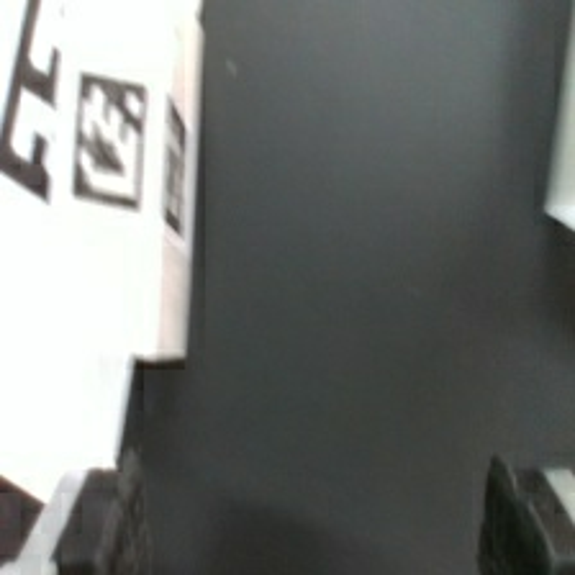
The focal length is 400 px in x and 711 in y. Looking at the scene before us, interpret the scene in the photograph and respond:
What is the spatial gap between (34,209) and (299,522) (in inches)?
4.27

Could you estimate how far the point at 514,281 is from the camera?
137 millimetres

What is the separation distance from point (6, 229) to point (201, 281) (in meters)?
0.068

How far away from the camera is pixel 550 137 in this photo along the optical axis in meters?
0.139

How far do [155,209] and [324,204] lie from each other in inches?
2.20

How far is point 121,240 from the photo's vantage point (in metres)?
0.113

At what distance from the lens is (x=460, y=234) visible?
0.452 feet

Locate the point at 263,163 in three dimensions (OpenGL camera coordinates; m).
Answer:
(-0.010, 0.023, -0.140)

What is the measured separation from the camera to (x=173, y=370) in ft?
0.449

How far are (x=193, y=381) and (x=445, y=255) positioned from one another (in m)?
0.088

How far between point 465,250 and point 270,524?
83 millimetres

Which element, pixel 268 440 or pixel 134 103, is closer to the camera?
pixel 134 103

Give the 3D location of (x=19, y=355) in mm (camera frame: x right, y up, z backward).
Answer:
(-92, -14, -137)

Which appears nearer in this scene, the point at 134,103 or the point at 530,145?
the point at 134,103

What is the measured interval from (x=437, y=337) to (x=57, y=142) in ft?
0.396

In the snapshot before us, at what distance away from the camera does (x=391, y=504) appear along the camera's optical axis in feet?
0.439

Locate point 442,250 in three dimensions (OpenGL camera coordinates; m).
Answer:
(0.051, 0.006, -0.138)

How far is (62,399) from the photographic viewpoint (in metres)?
0.136

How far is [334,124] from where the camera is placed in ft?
0.461

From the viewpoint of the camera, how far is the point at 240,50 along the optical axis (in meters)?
0.143
